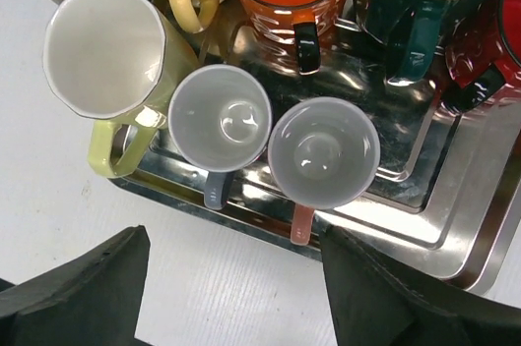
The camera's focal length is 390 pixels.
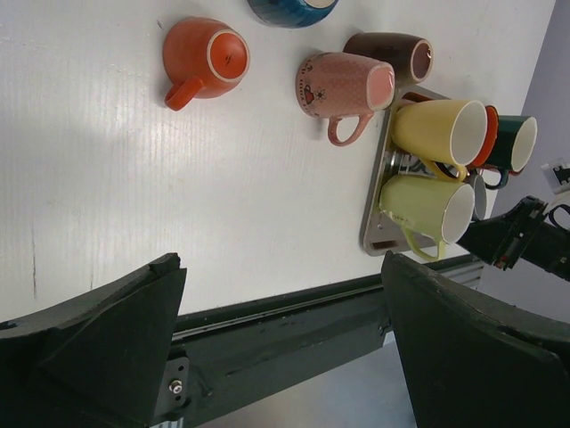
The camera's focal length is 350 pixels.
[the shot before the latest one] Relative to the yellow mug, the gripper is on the right.
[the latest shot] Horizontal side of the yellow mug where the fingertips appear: left
